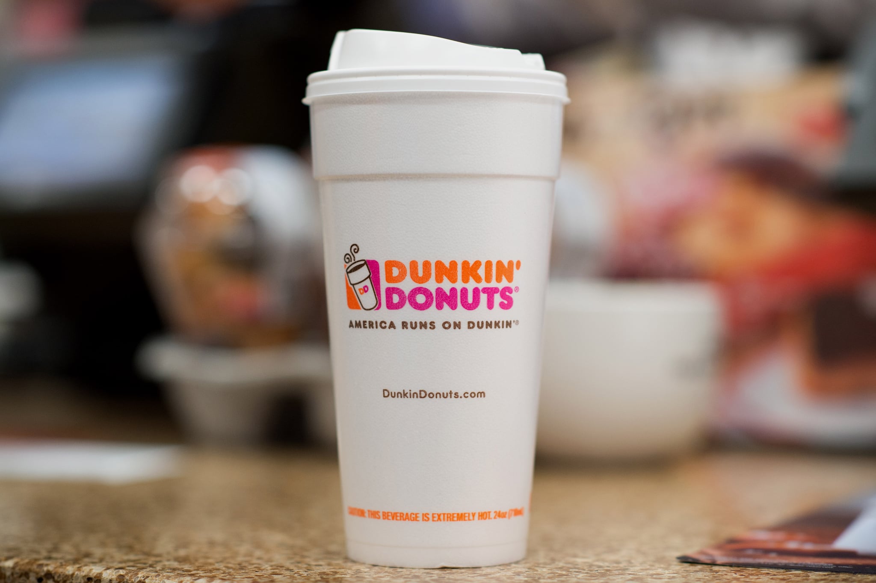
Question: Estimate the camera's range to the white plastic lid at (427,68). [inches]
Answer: 21.8 inches

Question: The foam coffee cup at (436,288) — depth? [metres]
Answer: 0.561 metres

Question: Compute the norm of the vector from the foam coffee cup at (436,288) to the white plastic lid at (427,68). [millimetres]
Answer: 78 millimetres

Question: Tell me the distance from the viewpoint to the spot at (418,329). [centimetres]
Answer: 56.4 centimetres

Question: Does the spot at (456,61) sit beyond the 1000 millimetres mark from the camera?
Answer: no

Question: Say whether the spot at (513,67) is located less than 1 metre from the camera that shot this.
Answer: yes

